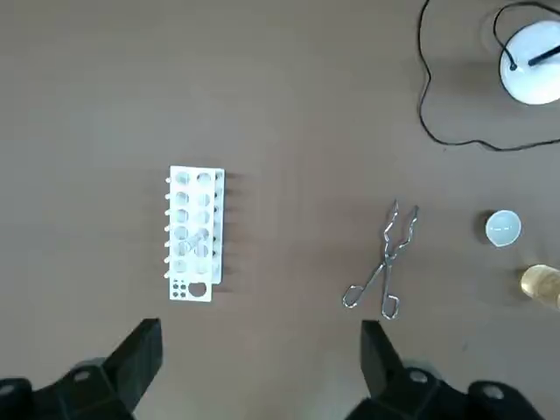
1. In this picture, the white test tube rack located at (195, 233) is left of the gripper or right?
Looks like left.
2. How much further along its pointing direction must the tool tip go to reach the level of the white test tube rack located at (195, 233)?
The white test tube rack located at (195, 233): 39.1 centimetres.
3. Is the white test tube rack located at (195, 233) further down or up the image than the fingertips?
The white test tube rack located at (195, 233) is further up in the image.
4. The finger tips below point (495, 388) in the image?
No.
